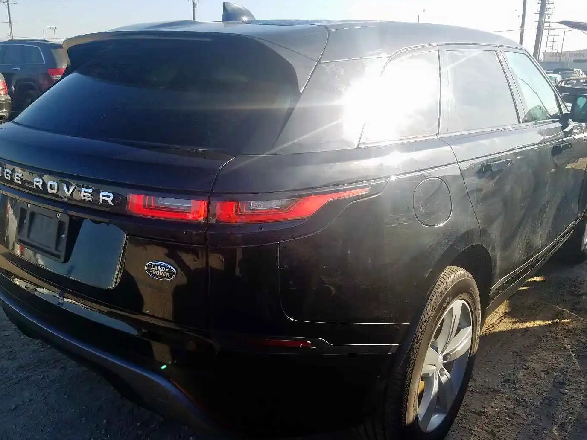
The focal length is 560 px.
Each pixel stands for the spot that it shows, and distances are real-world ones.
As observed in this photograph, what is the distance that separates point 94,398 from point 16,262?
892 millimetres

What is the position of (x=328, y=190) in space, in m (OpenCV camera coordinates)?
(0.11, -0.09, 1.79)

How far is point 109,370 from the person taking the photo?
6.35 feet

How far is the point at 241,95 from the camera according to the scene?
199 cm

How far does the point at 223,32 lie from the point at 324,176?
0.80 m

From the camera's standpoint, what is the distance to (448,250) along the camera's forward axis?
2.21 meters

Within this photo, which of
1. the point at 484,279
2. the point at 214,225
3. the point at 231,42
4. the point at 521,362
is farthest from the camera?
the point at 521,362

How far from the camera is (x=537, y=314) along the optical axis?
12.8 feet

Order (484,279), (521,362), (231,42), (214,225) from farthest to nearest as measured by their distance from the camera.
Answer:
(521,362), (484,279), (231,42), (214,225)

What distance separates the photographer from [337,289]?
1833mm

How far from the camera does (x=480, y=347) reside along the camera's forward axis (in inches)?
134

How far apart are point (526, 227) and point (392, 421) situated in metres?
1.52

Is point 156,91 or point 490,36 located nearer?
point 156,91

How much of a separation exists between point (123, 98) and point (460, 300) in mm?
1643

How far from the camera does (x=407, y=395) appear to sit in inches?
84.1

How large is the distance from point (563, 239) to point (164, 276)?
3.25 metres

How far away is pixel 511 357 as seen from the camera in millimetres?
3293

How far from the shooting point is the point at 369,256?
1881 mm

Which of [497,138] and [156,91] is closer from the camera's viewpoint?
[156,91]

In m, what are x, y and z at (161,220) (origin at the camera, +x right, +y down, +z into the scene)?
(-0.41, 0.00, 1.71)

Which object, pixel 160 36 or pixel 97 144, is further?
pixel 160 36

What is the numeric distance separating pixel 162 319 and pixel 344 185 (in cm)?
73

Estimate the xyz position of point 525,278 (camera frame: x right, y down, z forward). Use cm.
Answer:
(141, 35, 344)
